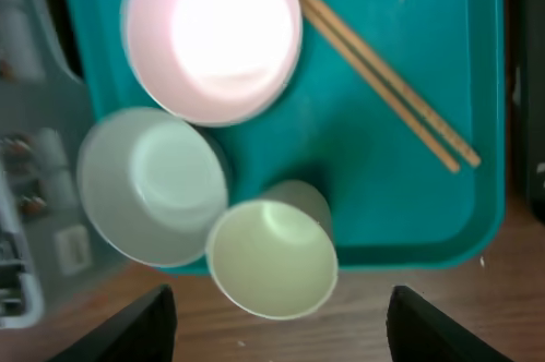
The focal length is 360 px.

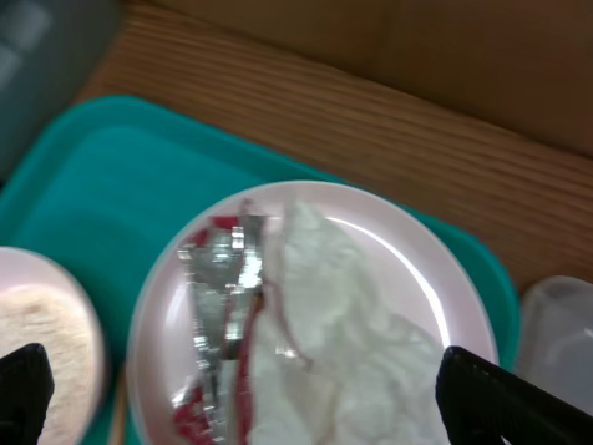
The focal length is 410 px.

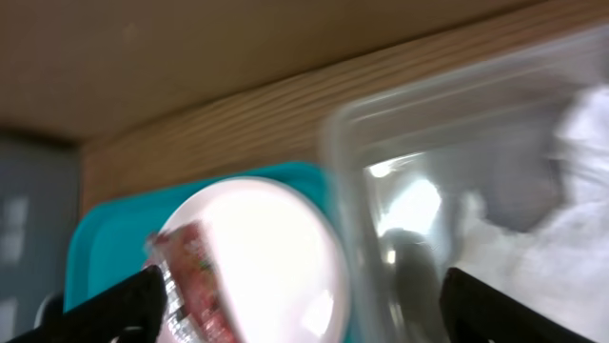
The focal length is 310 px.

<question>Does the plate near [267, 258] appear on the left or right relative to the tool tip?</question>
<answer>left</answer>
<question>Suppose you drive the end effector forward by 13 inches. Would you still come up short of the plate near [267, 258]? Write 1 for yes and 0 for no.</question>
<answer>0</answer>
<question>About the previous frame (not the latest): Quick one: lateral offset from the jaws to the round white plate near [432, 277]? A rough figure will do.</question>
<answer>right: 4 inches</answer>
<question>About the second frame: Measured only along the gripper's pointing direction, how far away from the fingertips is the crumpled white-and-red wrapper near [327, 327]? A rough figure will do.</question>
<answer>4 inches</answer>
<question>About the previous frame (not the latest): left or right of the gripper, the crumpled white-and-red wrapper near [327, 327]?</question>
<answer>right</answer>
